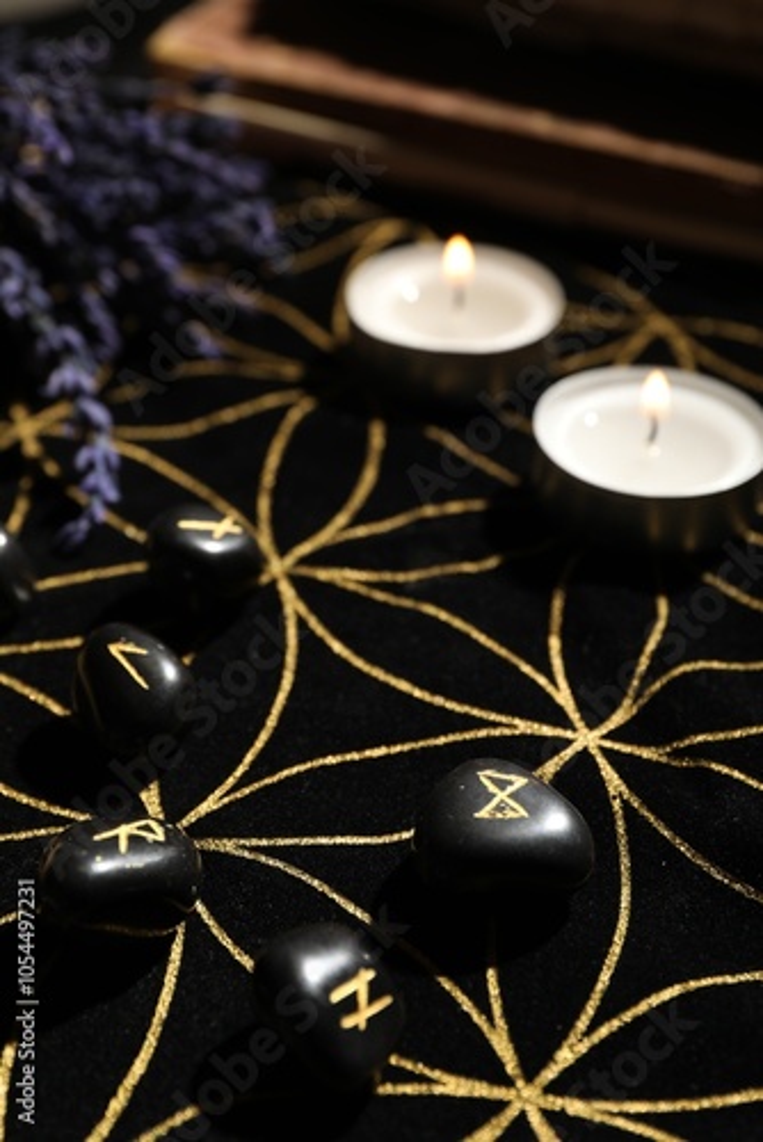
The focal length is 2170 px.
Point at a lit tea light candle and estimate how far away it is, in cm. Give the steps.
Location: (448, 318)
Edge pixels: (350, 330), (565, 304)
Apparent size = √((565 − 350)² + (330 − 304)²) = 217 px
Real size ≈ 3.9 cm
Distance from the camera = focal length × real size / apparent size = 2170 × 3.9 / 217 = 39.0 cm
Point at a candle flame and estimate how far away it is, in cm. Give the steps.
Location: (654, 403)
Edge pixels: (652, 446), (656, 368)
Apparent size = √((656 − 652)² + (446 − 368)²) = 78 px
Real size ≈ 1.3 cm
Distance from the camera = focal length × real size / apparent size = 2170 × 1.3 / 78 = 36.2 cm
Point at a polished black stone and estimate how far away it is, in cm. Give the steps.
Location: (501, 832)
Edge pixels: (416, 821), (592, 846)
Apparent size = √((592 − 416)² + (846 − 821)²) = 178 px
Real size ≈ 2.3 cm
Distance from the camera = focal length × real size / apparent size = 2170 × 2.3 / 178 = 28.0 cm
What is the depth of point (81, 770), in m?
0.311
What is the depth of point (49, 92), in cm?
37.8
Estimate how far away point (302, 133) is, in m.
0.448
